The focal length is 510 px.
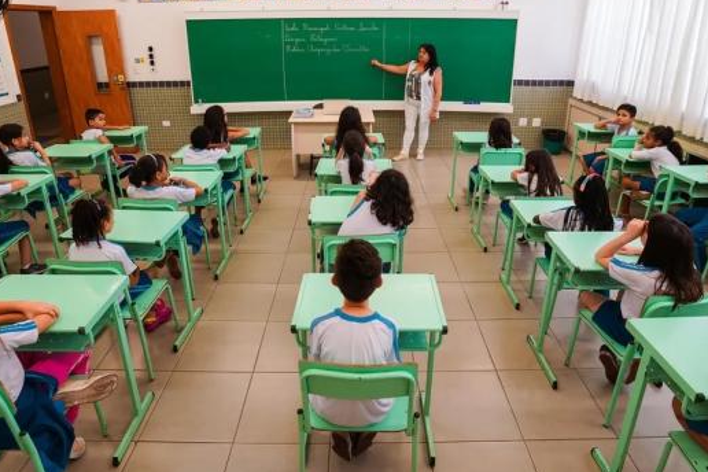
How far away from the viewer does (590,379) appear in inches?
114

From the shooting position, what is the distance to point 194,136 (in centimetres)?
462

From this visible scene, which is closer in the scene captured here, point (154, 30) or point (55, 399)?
point (55, 399)

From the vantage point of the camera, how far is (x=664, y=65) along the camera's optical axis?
17.0ft

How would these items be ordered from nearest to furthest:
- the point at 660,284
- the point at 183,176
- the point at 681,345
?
the point at 681,345, the point at 660,284, the point at 183,176

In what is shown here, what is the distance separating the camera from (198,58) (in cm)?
730

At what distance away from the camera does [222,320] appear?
3.49 meters

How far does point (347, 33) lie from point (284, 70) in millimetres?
1038

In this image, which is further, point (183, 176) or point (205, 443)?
point (183, 176)

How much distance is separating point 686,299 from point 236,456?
2.11 metres

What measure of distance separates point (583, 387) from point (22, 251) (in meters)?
4.15

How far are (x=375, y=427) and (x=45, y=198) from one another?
11.3ft

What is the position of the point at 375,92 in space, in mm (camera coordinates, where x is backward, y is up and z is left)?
(-7512, 2095, -310)

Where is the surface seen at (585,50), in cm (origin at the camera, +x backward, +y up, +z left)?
(-701, 253, -315)

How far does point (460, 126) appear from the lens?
778 cm

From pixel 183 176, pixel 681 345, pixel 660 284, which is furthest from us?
pixel 183 176

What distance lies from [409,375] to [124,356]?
4.81ft

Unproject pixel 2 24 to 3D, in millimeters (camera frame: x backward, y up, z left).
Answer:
(-6152, 2537, 4212)

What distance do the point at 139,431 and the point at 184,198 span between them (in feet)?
5.43

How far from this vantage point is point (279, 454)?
94.6 inches

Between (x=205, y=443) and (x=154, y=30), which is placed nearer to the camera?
(x=205, y=443)

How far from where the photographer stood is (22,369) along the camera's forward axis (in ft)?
6.44

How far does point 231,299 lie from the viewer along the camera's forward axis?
3.74 metres
